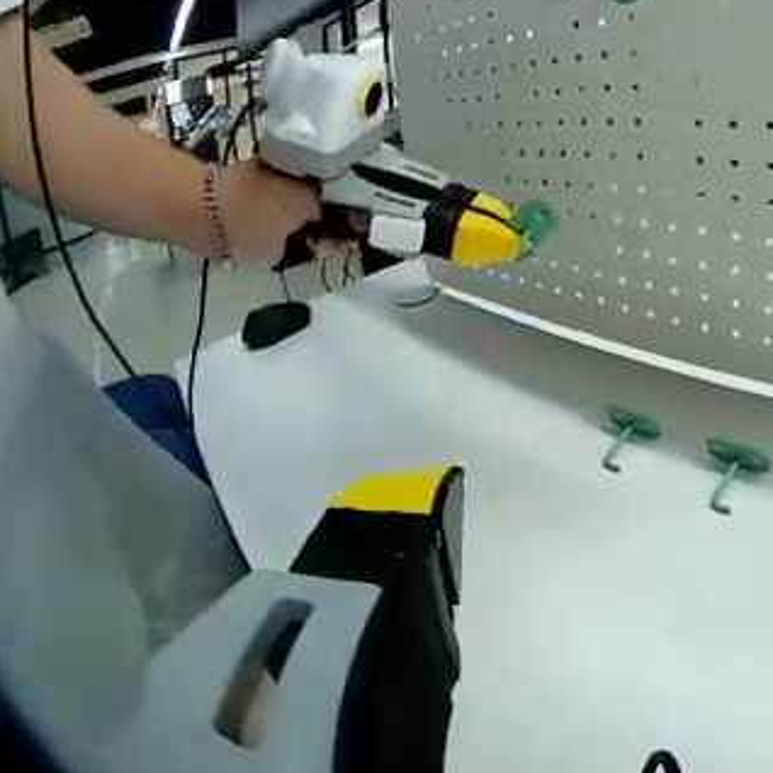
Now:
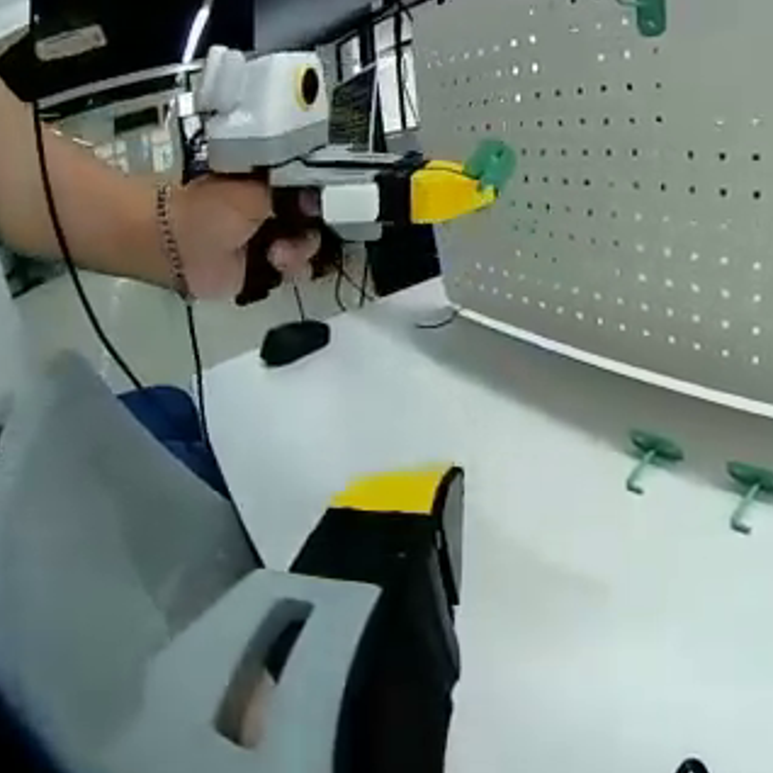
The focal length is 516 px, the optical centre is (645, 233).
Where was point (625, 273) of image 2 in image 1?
[603, 246]
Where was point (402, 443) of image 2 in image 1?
[383, 424]
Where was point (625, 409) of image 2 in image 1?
[603, 384]
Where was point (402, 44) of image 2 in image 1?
[387, 26]
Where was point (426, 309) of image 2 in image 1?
[408, 288]
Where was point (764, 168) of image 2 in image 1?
[742, 136]
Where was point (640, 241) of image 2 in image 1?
[617, 213]
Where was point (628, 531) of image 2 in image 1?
[607, 510]
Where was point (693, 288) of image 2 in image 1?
[671, 260]
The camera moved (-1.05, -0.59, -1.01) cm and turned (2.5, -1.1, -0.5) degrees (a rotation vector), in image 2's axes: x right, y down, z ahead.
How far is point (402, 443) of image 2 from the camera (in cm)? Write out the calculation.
In image 1: (383, 424)
Lens distortion: too large to triangulate
Estimated depth ≈ 36.7 cm
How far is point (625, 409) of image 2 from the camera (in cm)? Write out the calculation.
In image 1: (603, 384)
Lens distortion: too large to triangulate
Estimated depth ≈ 41.6 cm
